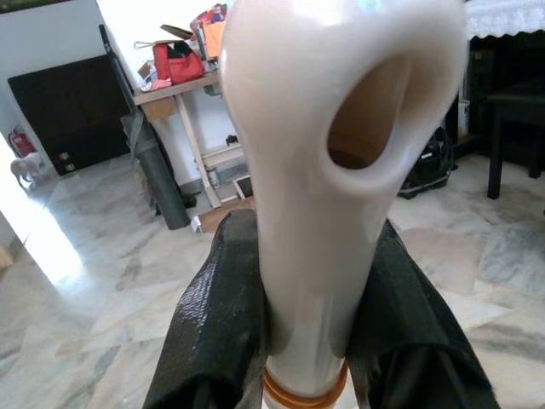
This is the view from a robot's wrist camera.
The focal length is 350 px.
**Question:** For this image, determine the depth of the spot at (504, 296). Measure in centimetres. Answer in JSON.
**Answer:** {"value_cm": 102.1}

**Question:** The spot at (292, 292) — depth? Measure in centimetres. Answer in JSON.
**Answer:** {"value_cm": 6.2}

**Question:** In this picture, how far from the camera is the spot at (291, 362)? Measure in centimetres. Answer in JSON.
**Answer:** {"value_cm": 7.6}

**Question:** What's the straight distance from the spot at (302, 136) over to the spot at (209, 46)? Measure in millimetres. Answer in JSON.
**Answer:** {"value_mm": 1716}

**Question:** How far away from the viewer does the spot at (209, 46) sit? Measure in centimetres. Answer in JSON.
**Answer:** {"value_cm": 158.2}

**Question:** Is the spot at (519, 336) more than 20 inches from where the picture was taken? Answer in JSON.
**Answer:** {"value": true}

